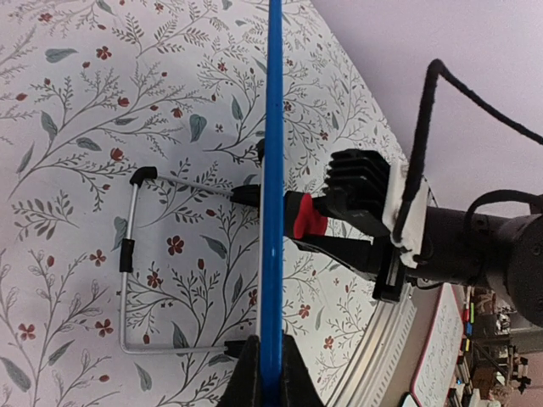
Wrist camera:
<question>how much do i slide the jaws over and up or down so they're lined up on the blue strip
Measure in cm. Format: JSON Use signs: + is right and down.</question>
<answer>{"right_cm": 0.1, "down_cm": -4.6}</answer>
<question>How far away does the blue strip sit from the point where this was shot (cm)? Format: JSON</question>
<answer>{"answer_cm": 7.8}</answer>
